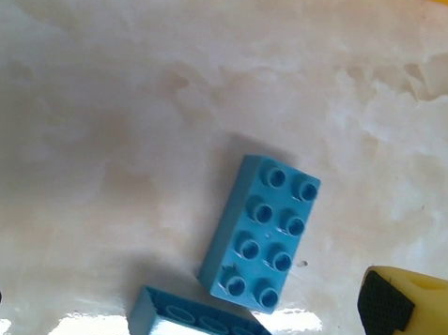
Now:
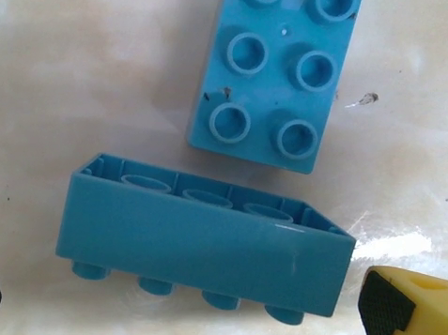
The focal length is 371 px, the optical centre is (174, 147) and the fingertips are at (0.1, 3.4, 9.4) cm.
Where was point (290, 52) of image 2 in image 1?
[269, 247]
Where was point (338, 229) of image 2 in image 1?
out of view
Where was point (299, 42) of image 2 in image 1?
[274, 242]
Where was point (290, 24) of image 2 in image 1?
[271, 233]
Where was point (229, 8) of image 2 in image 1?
[241, 220]
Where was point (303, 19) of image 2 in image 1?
[278, 231]
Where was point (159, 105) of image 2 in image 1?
[183, 257]
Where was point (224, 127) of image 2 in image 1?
[233, 289]
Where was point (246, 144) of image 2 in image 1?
[242, 298]
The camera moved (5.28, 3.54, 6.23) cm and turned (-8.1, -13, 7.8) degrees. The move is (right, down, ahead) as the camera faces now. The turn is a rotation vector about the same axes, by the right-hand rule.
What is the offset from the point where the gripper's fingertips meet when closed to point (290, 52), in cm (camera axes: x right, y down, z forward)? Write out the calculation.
Match in image 1: (269, 247)
Lens distortion: small
Corrected for the turn = (269, 247) rotated by (8.1, 13, -7.8) degrees = (372, 178)
Disparity in y = 178 - 52 = 126 px
Pixels from centre = 178 - 147 = 31 px
Depth = (focal length * move down - pixels from centre * move ahead) / disparity = (371 * 3.54 - 31 * 6.23) / 126 = (1313.34 - 193.13) / 126 = 1120.21 / 126 = 8.9 cm
Right of the camera = (x - centre x) * depth / focal length = (290 - 174) * 8.9 / 371 = 2.8 cm
Down from the camera = (y - centre y) * depth / focal length = (52 - 147) * 8.9 / 371 = -2.3 cm
Offset = (right, down, depth) - fingertips = (2.8, -2.3, 8.9) - (0.1, 3.4, 9.4) = (2.7, -5.7, -0.5) cm
Between the fingers? no
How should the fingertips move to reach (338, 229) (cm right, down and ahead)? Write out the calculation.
Match in image 1: out of view, so can't triangulate
Estimated depth: about 8.6 cm
Right of the camera = (x - centre x) * depth / focal length = (338 - 174) * 8.6 / 371 = 3.8 cm
Down from the camera = (y - centre y) * depth / focal length = (229 - 147) * 8.6 / 371 = 1.9 cm
Offset = (right, down, depth) - fingertips = (3.8, 1.9, 8.6) - (0.1, 3.4, 9.4) = (3.7, -1.5, -0.8) cm
Between the fingers? maybe
